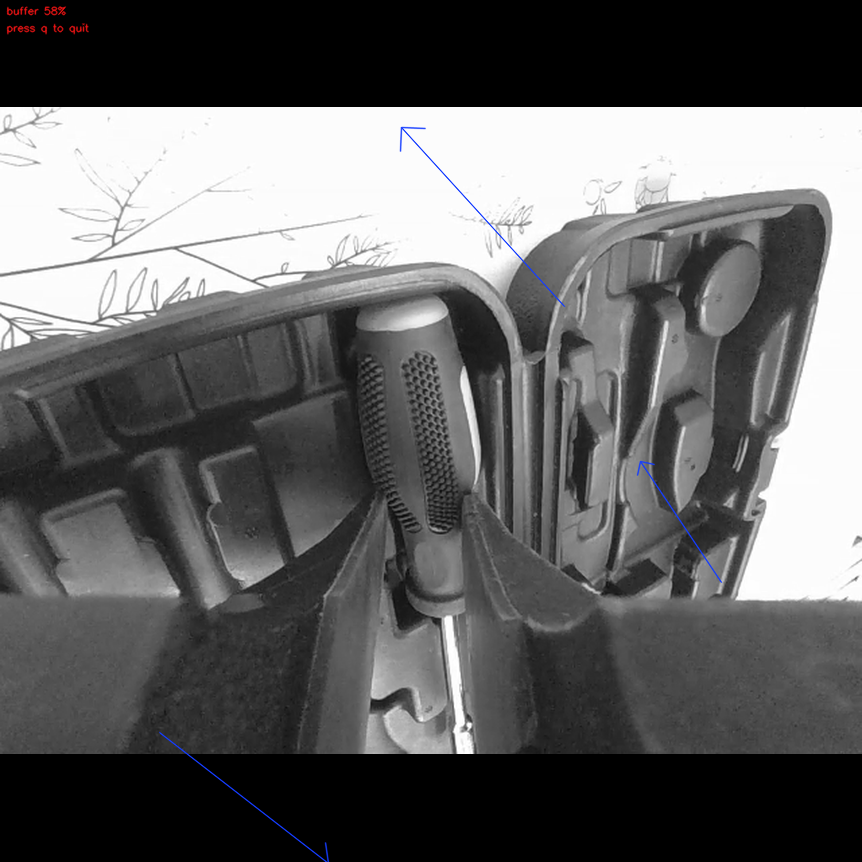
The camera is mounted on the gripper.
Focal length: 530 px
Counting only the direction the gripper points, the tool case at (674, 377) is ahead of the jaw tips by 6.4 centimeters.
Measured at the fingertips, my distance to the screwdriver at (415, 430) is 2.7 centimeters.
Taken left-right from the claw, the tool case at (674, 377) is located 9.6 centimeters right.
